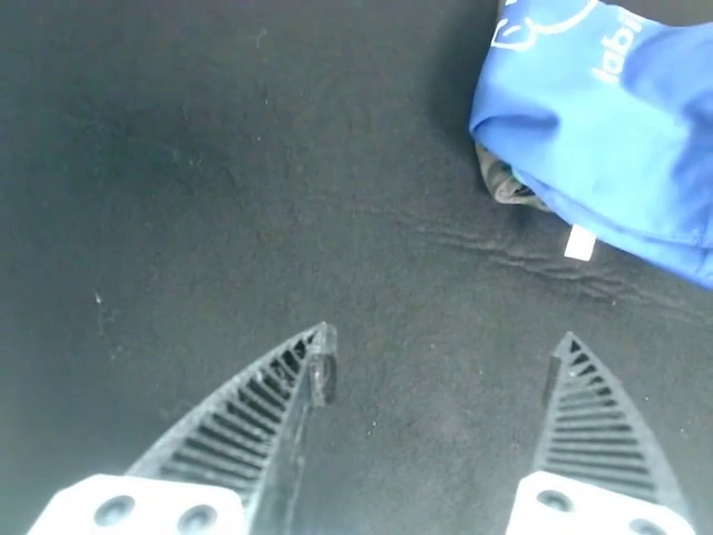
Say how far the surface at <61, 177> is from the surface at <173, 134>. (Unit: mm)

70 mm.

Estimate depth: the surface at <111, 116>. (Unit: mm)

311 mm.

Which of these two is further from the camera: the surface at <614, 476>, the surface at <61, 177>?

The surface at <61, 177>.

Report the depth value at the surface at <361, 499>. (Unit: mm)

297 mm.

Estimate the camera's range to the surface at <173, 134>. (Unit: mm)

313 mm.

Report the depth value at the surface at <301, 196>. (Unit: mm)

317 mm.

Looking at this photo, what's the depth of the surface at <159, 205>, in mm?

307 mm.

